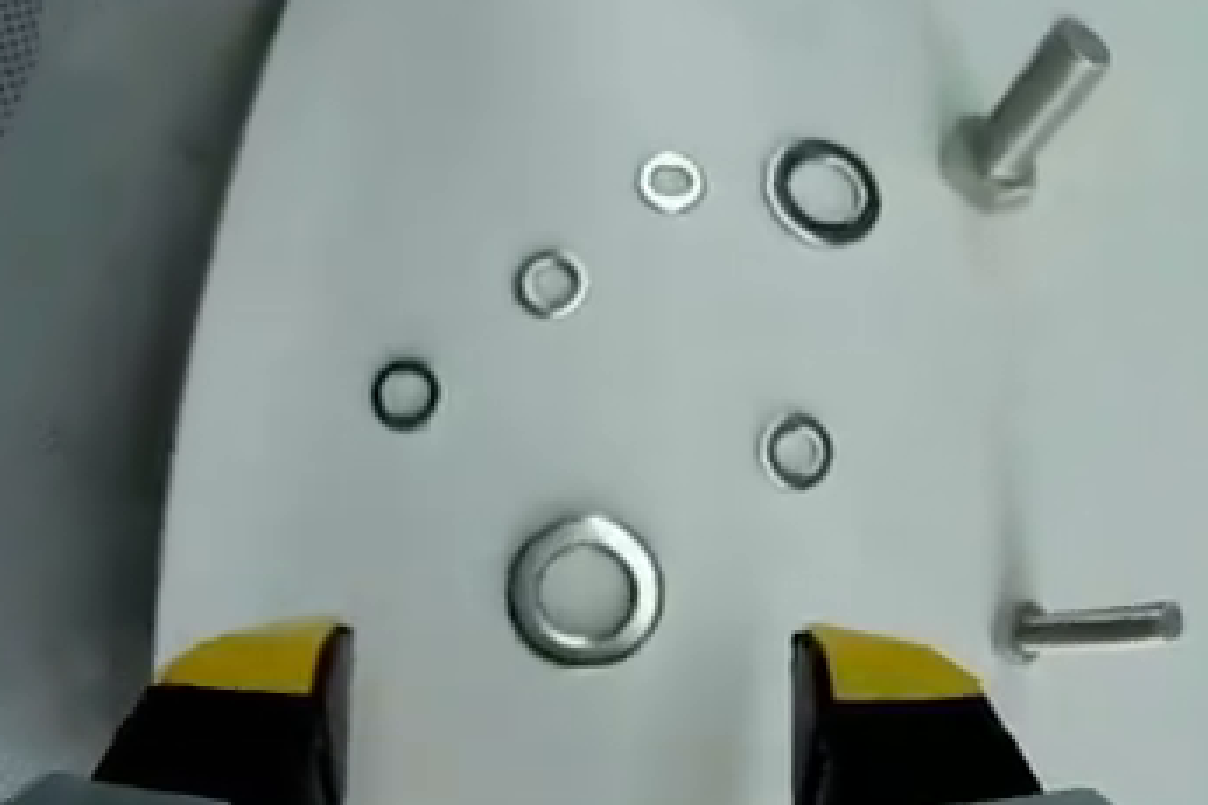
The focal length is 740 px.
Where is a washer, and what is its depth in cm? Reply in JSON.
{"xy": [604, 537], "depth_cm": 16.4}
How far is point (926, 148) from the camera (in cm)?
20.5
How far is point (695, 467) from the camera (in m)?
0.171
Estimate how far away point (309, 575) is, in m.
0.162
